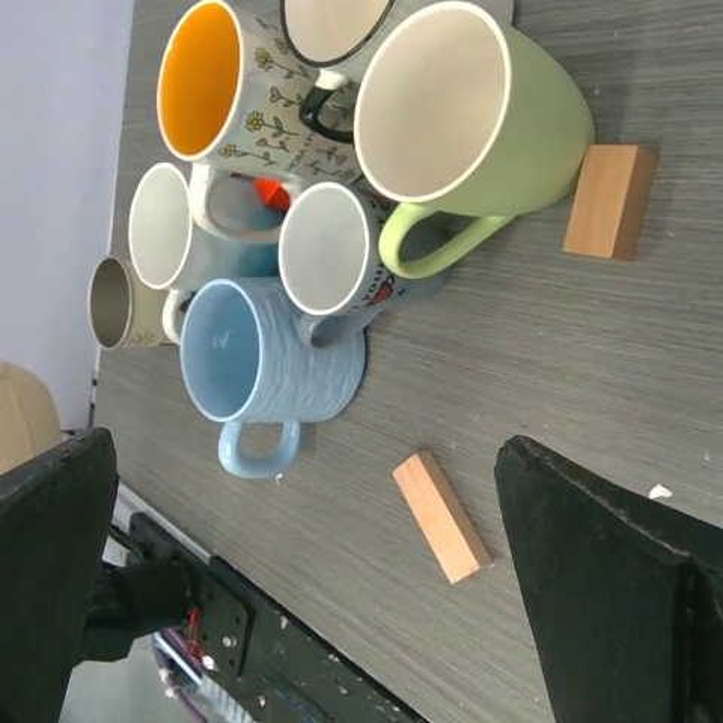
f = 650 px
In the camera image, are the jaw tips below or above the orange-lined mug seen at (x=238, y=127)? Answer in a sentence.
In the camera image, the jaw tips are below the orange-lined mug seen at (x=238, y=127).
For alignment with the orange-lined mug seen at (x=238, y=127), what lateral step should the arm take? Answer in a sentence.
For the fingers to line up with the orange-lined mug seen at (x=238, y=127), the hand should shift 0.038 metres left.
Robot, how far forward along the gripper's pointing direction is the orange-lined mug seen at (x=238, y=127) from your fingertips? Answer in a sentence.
The along-axis distance from the fingertips to the orange-lined mug seen at (x=238, y=127) works out to 0.241 metres.
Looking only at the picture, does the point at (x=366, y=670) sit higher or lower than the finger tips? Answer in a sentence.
The point at (x=366, y=670) is lower in the picture.
